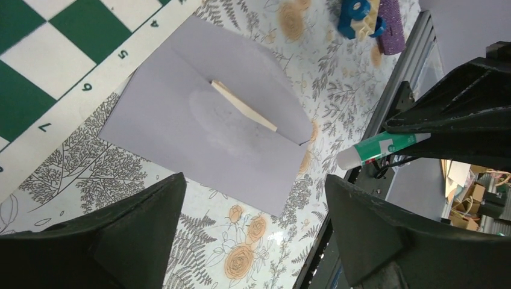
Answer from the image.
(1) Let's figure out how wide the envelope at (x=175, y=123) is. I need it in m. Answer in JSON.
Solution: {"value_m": 0.157}
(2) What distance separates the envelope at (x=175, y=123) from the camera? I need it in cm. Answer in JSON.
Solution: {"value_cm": 23.1}
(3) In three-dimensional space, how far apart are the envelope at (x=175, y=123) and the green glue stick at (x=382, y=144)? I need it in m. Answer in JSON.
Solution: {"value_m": 0.180}
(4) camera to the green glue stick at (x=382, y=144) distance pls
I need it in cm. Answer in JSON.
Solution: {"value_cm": 21.6}
